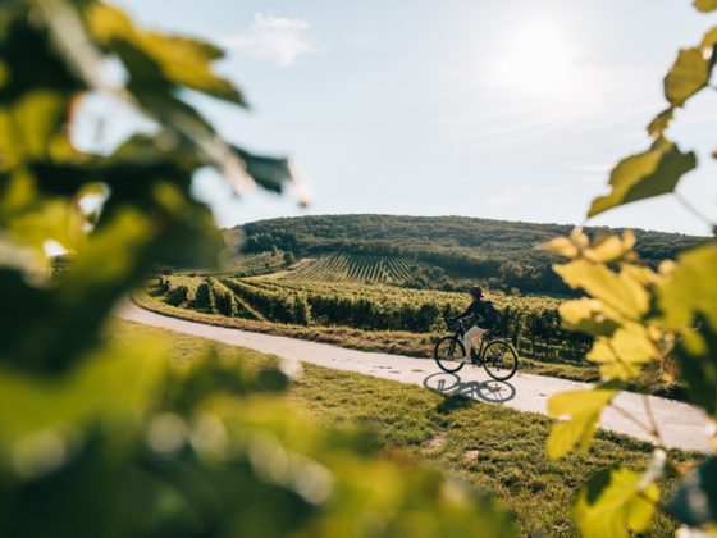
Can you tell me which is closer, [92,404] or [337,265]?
[92,404]

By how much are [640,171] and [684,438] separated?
8745mm

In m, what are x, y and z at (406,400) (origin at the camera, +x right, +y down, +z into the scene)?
(0.85, 2.32, 9.51)

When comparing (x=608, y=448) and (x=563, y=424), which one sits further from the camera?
(x=608, y=448)

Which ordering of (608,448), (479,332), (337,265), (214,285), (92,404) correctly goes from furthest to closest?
(337,265) > (214,285) > (479,332) > (608,448) > (92,404)

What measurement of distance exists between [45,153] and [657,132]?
3.76 feet

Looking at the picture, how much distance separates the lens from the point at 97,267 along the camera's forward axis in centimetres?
29

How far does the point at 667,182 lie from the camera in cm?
86

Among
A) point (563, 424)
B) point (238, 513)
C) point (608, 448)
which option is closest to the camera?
point (238, 513)

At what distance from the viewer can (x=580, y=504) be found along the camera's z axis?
3.11ft

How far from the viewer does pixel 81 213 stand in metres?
0.60

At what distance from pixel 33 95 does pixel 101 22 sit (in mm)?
75

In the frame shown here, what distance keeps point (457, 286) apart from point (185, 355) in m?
49.7

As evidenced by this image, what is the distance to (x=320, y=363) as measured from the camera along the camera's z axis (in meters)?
13.7

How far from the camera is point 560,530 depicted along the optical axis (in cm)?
507

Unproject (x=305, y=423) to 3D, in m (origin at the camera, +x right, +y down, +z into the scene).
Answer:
(-0.04, 0.11, 0.38)

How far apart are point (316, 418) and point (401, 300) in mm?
23572

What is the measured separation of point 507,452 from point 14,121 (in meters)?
7.46

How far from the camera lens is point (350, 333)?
57.6 feet

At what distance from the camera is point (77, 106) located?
0.49 metres

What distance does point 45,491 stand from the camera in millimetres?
246

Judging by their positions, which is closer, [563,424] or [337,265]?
[563,424]

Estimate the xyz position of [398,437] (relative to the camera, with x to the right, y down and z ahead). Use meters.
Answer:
(0.57, 2.36, 7.55)
